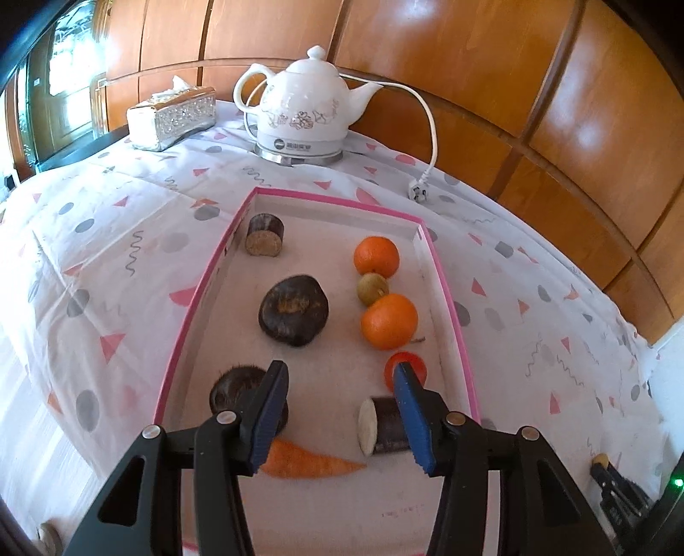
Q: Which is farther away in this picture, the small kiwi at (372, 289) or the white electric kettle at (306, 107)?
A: white electric kettle
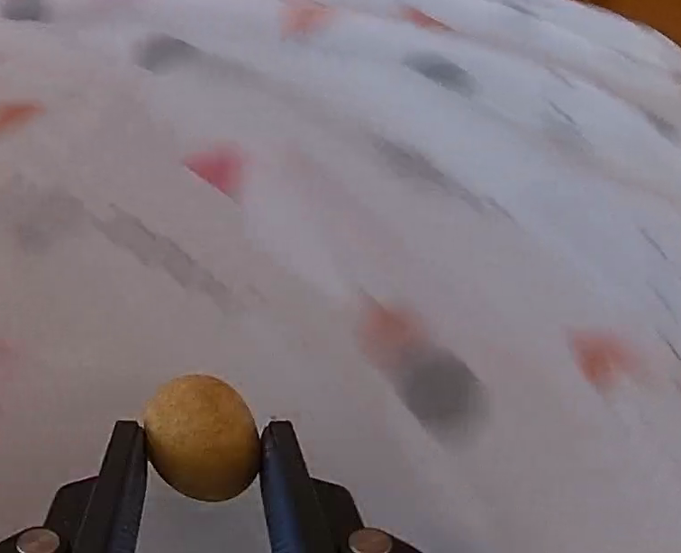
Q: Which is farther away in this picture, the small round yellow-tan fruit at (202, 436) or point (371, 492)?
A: point (371, 492)
